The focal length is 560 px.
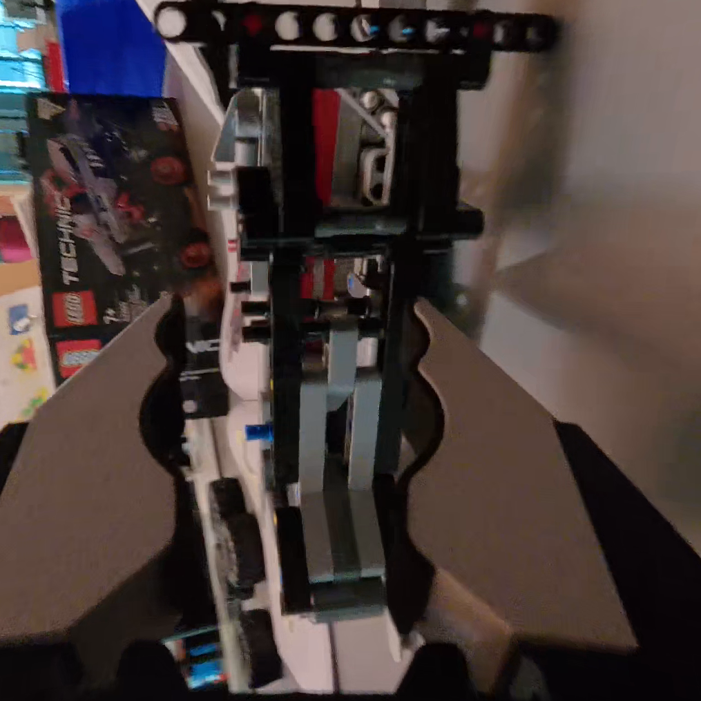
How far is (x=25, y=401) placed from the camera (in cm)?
52.0

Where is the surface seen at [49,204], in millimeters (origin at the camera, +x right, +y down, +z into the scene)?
(-252, -120, 439)

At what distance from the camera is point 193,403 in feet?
1.520

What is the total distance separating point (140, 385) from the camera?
0.320 feet

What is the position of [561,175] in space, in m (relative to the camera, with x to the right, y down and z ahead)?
(0.047, -0.040, 0.135)

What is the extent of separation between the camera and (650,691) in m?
0.061

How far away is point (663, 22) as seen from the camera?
11.1 cm

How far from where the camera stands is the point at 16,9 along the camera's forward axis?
425.9 centimetres

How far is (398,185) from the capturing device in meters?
0.139

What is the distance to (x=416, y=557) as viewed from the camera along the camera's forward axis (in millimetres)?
72

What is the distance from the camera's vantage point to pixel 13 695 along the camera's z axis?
0.053 metres
